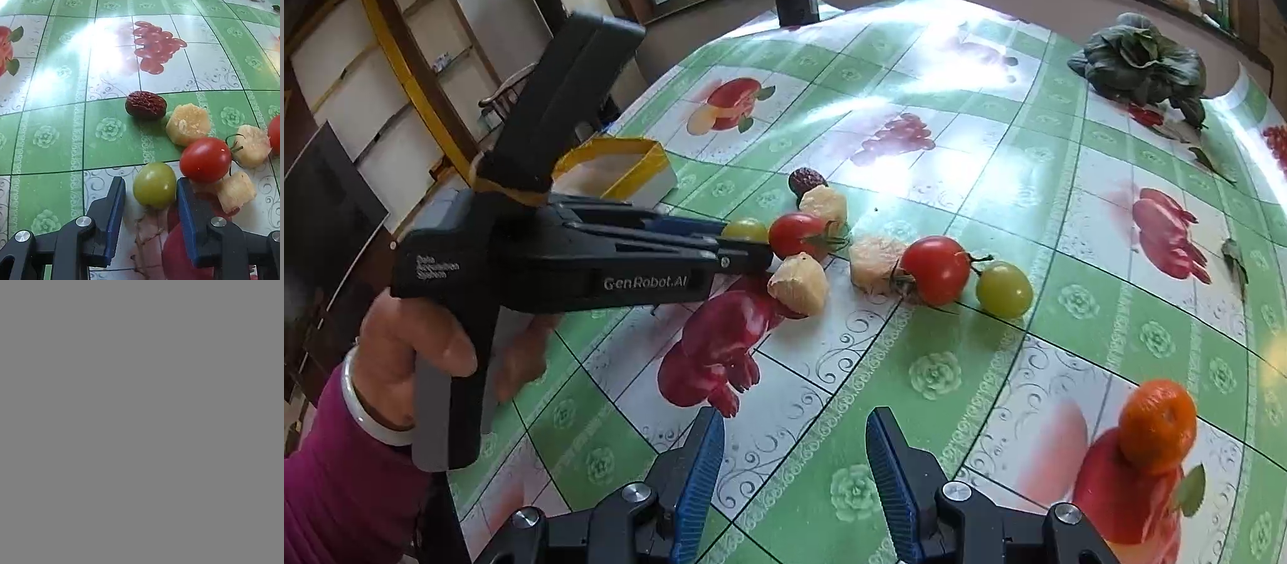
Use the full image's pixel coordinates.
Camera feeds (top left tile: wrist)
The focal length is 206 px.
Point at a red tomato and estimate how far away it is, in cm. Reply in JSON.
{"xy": [205, 160], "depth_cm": 11.3}
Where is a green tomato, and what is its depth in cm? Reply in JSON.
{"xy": [155, 185], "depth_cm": 11.0}
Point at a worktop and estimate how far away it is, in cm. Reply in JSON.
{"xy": [99, 91], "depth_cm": 16.6}
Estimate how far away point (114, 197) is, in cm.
9.8
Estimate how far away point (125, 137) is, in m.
0.147
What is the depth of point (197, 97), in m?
0.167
